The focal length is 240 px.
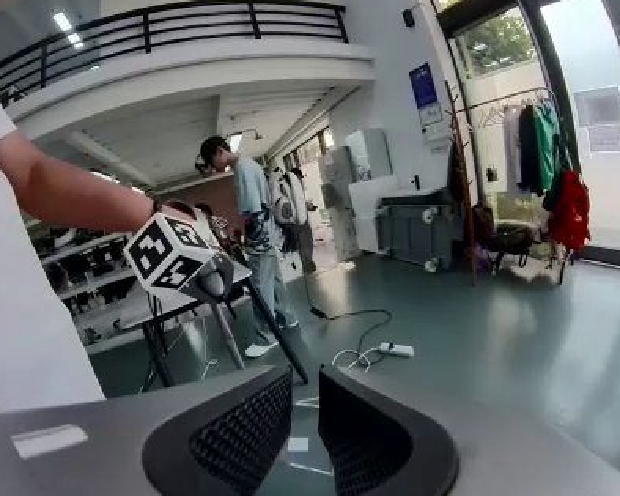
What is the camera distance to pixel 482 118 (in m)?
1.88

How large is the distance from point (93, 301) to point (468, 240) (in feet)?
16.73

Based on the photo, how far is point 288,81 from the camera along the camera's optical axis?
2.36m

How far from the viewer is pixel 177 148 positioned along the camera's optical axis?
3.93 meters

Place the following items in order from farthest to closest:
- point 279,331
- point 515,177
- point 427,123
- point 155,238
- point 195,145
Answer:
point 195,145 > point 427,123 > point 515,177 > point 279,331 > point 155,238

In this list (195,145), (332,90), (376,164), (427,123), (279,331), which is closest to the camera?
(279,331)

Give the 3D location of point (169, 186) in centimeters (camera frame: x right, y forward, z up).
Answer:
(-296.1, 452.2, 130.7)

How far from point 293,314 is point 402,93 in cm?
270.4

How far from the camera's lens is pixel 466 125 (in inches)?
81.20

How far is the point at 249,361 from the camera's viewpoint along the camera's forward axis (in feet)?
5.05

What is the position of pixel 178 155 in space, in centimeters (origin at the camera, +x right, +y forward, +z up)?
(-255.3, 414.2, 182.2)

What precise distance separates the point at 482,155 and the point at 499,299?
1530 mm

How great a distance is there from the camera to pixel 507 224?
6.773ft

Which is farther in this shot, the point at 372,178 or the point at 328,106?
the point at 328,106

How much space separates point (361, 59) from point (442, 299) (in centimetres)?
296.0

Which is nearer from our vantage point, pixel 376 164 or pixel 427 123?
pixel 427 123

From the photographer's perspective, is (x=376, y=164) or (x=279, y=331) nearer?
(x=279, y=331)

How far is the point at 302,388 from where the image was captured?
1215mm

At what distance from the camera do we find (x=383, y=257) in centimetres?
298.0

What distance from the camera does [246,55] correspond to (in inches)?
80.48

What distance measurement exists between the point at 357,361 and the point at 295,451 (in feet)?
2.07

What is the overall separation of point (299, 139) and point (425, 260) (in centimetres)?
355.0

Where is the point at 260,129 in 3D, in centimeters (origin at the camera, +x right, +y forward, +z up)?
(-95.5, 430.5, 229.0)
